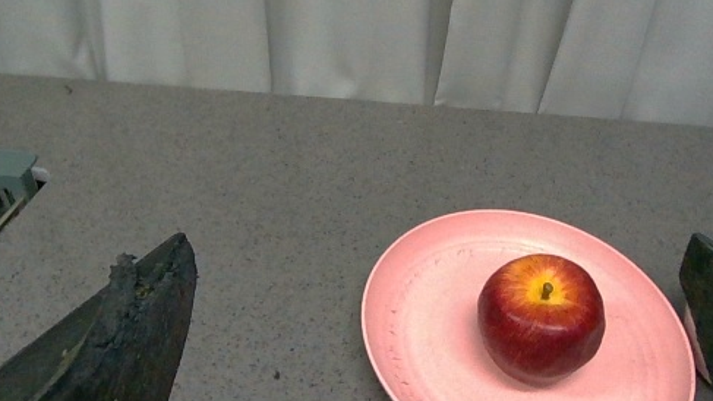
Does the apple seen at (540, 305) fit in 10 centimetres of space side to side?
yes

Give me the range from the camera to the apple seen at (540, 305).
14.3 inches

